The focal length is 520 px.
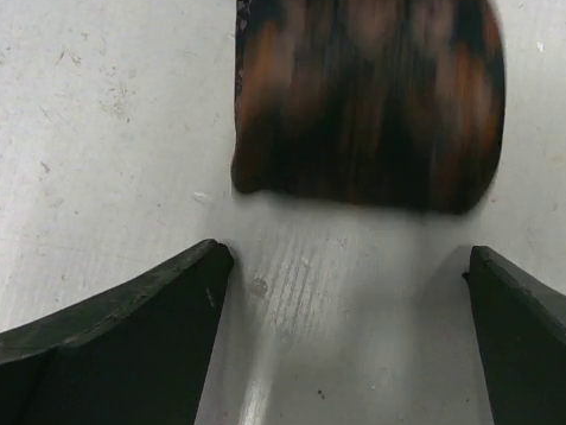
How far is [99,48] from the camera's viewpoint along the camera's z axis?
17.7cm

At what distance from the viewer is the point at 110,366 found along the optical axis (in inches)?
3.55

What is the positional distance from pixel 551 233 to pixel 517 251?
0.01 m

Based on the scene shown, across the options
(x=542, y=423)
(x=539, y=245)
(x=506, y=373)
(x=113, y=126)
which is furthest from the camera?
(x=113, y=126)

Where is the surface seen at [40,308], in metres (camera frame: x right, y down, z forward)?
(-0.071, 0.028, 0.165)

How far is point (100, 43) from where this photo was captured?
178 mm

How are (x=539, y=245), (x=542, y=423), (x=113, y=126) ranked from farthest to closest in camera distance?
(x=113, y=126) → (x=539, y=245) → (x=542, y=423)

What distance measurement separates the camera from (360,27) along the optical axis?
4.93 inches

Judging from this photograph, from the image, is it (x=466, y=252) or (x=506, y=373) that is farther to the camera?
(x=466, y=252)

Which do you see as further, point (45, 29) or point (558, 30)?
point (45, 29)

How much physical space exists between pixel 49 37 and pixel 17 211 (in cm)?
5.9

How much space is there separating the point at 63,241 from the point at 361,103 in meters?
0.10

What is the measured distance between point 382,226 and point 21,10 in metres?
0.14

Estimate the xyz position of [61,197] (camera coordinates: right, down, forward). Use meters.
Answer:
(-0.067, -0.005, 0.170)

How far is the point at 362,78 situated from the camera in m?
0.12

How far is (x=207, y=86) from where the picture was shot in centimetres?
16.9

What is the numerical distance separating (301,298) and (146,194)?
5.8 centimetres

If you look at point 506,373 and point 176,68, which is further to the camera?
point 176,68

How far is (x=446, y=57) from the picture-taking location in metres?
0.12

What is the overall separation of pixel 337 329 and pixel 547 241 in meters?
0.07

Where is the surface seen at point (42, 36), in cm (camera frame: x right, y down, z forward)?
(-7.9, -5.9, 18.1)

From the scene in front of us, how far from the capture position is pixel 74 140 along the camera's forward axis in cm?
17.3

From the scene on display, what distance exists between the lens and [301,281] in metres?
0.15
